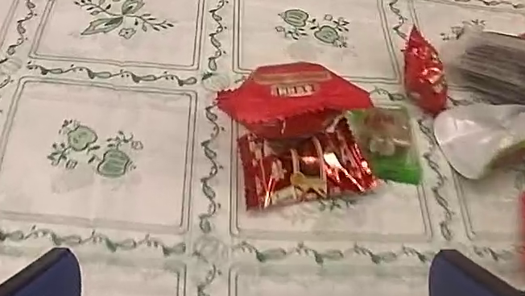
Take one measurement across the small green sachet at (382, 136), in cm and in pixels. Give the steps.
Actual size ≈ 3.4 cm
Endpoints: (377, 106), (391, 181)
Apparent size = √((391 − 377)² + (181 − 106)²) = 76 px
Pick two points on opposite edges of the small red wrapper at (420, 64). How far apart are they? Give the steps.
Actual size ≈ 4.4 cm
Endpoints: (414, 27), (430, 115)
Apparent size = √((430 − 414)² + (115 − 27)²) = 89 px
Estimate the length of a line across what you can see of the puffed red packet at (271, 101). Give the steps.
Actual size ≈ 4.6 cm
Endpoints: (231, 116), (342, 77)
Apparent size = √((342 − 231)² + (116 − 77)²) = 118 px
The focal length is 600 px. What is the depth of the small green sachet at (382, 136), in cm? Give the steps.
Distance from the camera = focal length × actual size ÷ apparent size = 600 × 3.4 ÷ 76 = 26.8 cm
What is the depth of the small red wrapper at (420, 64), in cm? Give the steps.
Distance from the camera = focal length × actual size ÷ apparent size = 600 × 4.4 ÷ 89 = 29.7 cm
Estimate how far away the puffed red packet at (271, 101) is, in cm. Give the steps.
Distance from the camera = focal length × actual size ÷ apparent size = 600 × 4.6 ÷ 118 = 23.4 cm
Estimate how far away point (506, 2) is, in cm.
35.9
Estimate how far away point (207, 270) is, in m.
0.221
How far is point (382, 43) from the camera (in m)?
0.316
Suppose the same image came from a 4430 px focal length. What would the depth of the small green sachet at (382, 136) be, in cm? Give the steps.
Distance from the camera = focal length × actual size ÷ apparent size = 4430 × 3.4 ÷ 76 = 198.2 cm
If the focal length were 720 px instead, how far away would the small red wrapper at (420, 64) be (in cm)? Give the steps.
Distance from the camera = focal length × actual size ÷ apparent size = 720 × 4.4 ÷ 89 = 35.6 cm
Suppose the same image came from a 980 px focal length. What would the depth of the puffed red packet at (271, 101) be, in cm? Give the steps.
Distance from the camera = focal length × actual size ÷ apparent size = 980 × 4.6 ÷ 118 = 38.2 cm
